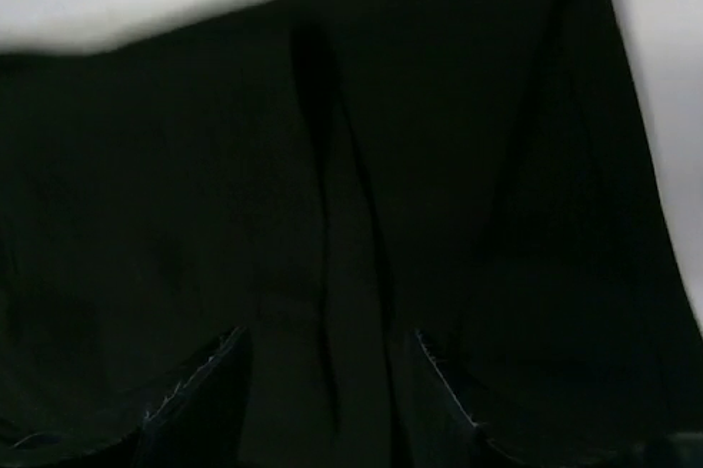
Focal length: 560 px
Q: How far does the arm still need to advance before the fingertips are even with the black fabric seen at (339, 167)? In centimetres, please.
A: 5.2 cm
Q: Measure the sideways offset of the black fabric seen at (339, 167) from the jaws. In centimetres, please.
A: right 0.3 cm
